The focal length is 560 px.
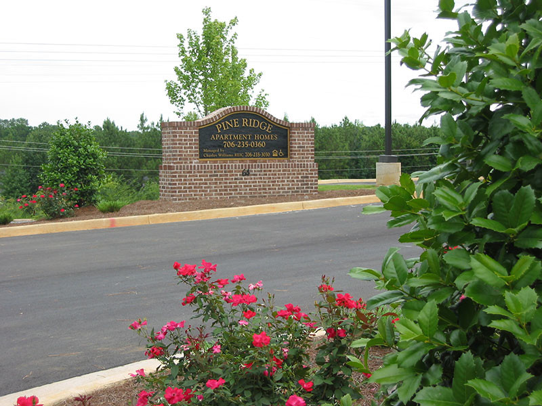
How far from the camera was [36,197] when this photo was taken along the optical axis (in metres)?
14.3

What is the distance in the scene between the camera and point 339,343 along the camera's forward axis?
3.06 meters

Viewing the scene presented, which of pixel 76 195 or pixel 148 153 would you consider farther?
pixel 148 153

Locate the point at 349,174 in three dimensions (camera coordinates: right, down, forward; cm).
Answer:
(464, -169, 3281)

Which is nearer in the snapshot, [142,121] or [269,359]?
[269,359]

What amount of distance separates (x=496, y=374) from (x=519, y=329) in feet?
0.48

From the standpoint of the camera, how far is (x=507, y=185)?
4.68 feet

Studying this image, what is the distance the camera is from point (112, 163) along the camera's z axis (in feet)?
101

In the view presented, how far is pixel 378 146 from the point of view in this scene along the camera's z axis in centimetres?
3203

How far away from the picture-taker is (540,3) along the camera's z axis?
4.98ft

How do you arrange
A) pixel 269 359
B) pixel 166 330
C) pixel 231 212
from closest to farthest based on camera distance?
pixel 269 359 < pixel 166 330 < pixel 231 212

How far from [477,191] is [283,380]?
1.83 meters

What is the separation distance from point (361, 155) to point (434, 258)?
3158 centimetres

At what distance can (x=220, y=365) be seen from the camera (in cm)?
289

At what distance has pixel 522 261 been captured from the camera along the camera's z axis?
1.26 meters

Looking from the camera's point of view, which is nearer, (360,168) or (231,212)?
(231,212)

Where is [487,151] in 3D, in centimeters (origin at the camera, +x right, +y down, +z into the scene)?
(57, -14, 148)

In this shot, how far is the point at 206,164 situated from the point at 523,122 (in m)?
15.2

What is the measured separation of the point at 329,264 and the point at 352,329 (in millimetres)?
5058

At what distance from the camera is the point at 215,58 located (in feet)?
95.0

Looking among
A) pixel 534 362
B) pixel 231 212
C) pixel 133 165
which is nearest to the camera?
pixel 534 362

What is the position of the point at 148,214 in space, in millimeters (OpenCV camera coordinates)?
(-3009, 274, 13656)

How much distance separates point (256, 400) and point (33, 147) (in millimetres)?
39585
